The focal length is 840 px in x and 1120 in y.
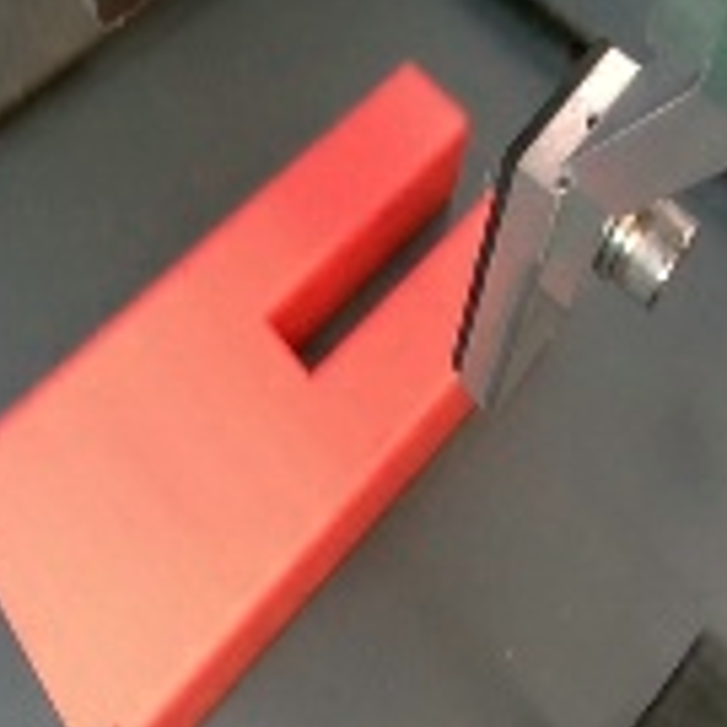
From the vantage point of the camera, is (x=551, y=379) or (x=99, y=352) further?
(x=551, y=379)

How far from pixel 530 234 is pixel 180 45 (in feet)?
0.608

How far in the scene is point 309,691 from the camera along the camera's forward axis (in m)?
0.189

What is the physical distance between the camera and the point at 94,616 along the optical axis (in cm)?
16.5

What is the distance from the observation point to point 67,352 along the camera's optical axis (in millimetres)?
216

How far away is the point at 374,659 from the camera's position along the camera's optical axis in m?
0.194

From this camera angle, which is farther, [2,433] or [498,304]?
[2,433]

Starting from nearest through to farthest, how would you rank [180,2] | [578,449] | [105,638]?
[105,638] → [578,449] → [180,2]

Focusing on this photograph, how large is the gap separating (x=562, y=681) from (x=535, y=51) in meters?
0.156

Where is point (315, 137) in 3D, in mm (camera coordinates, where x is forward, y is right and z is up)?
(257, -15, 52)

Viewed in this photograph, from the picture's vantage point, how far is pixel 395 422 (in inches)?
7.54

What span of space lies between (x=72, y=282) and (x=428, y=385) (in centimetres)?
10.2

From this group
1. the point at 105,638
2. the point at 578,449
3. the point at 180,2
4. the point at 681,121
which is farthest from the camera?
the point at 180,2

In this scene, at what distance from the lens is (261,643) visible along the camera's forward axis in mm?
187

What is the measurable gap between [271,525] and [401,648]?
1.58 inches

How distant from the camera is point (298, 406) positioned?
0.625 feet

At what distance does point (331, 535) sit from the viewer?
0.184m

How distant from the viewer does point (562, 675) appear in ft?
0.650

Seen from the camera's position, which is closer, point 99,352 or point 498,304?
point 498,304

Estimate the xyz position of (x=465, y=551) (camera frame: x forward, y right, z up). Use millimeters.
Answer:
(207, 24, -33)

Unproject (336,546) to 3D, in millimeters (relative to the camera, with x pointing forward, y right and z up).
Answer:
(191, -6, -31)

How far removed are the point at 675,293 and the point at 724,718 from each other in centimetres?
10.7
